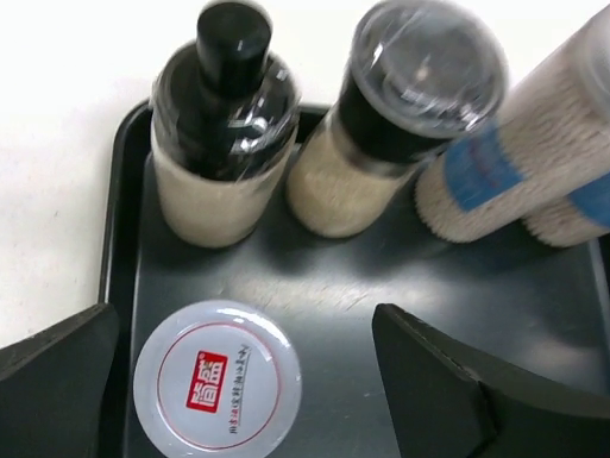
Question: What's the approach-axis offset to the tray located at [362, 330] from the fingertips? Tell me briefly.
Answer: Close to 6.5 cm.

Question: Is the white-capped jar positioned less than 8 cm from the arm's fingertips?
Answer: yes

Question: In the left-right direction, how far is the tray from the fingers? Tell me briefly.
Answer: 6.8 cm right.

